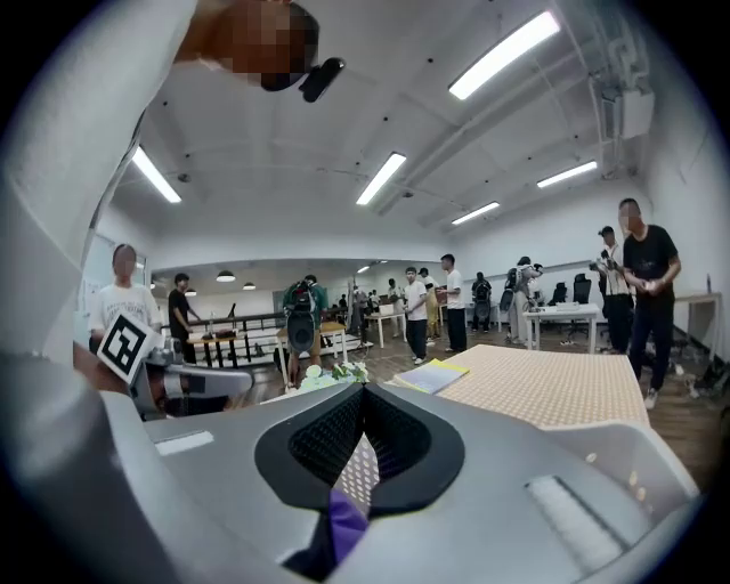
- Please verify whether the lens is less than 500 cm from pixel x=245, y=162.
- Yep
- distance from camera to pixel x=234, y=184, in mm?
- ~2525 mm
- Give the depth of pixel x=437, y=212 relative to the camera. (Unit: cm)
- ~428.9 cm
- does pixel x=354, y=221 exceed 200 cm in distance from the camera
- Yep
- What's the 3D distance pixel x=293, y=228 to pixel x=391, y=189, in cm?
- ~224.9 cm
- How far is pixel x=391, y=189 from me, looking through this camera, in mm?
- ~3375 mm
